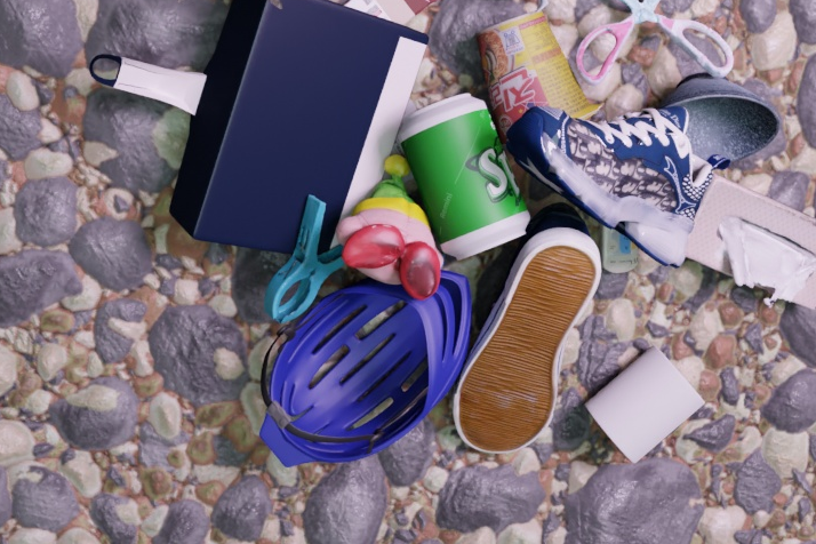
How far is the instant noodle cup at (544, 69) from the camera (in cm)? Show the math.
Edges: (541, 10), (568, 115)
Real size ≈ 10.3 cm
Apparent size = √((568 − 541)² + (115 − 10)²) = 108 px
Focal length ≈ 1050 px
Depth = focal length × real size ÷ apparent size = 1050 × 10.3 ÷ 108 = 100.1 cm
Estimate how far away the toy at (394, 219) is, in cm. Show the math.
Edges: (385, 158), (435, 292)
Real size ≈ 13.2 cm
Apparent size = √((435 − 385)² + (292 − 158)²) = 143 px
Depth = focal length × real size ÷ apparent size = 1050 × 13.2 ÷ 143 = 96.9 cm
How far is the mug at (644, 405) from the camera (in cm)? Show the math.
Edges: (606, 436), (680, 371)
Real size ≈ 10.4 cm
Apparent size = √((680 − 606)² + (436 − 371)²) = 98 px
Depth = focal length × real size ÷ apparent size = 1050 × 10.4 ÷ 98 = 111.4 cm
